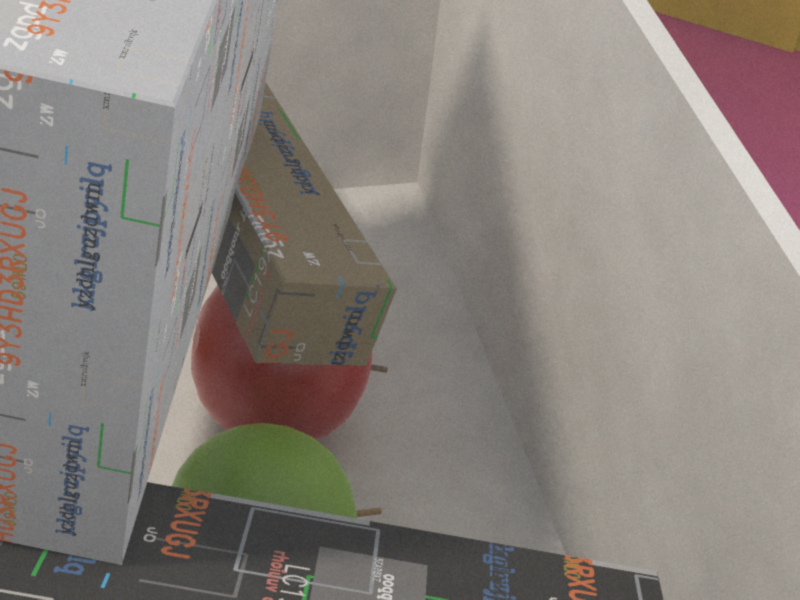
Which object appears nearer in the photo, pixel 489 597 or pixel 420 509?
pixel 489 597

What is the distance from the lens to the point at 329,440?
0.627 metres

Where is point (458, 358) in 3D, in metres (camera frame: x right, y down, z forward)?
(0.026, 0.026, 0.670)

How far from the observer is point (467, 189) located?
677 millimetres

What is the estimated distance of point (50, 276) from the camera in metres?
0.358

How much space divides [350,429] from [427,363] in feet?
0.176

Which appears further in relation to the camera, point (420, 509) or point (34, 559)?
point (420, 509)

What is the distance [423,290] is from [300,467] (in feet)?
0.644

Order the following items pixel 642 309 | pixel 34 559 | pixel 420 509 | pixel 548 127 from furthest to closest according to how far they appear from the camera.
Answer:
1. pixel 420 509
2. pixel 548 127
3. pixel 642 309
4. pixel 34 559

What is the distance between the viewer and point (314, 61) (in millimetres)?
697

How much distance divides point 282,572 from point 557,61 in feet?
0.727

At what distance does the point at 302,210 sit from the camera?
0.555m

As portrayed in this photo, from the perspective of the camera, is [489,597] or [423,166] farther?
[423,166]

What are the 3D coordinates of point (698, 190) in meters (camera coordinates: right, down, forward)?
(0.088, -0.032, 0.447)

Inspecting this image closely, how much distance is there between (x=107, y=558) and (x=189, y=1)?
0.162 meters

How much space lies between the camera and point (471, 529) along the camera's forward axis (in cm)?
60.0

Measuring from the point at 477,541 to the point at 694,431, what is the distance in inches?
2.97

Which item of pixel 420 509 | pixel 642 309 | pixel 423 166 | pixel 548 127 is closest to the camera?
pixel 642 309

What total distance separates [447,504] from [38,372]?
0.262 meters

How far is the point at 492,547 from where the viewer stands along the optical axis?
1.543 feet

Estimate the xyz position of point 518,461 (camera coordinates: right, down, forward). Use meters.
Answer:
(0.049, 0.067, 0.629)

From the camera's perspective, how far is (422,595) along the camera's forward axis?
17.24 inches

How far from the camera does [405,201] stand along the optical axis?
74.9 cm
